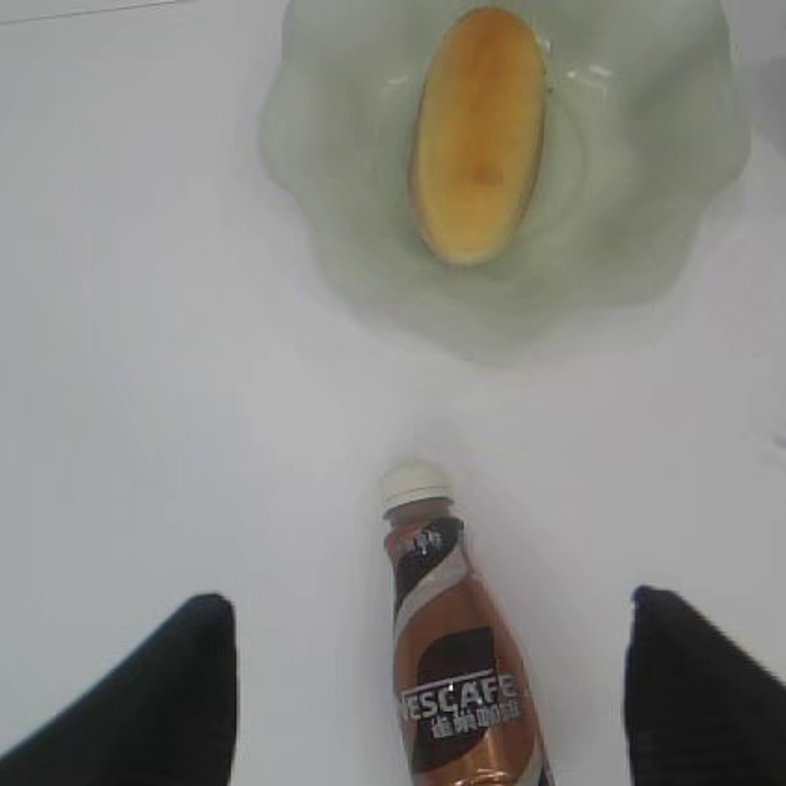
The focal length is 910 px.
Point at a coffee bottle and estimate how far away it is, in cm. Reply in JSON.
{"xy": [460, 701], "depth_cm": 37.2}
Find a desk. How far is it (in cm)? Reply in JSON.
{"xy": [41, 373], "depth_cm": 45.6}
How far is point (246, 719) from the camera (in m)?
0.428
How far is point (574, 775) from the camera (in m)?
0.422
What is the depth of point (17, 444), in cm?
45.1
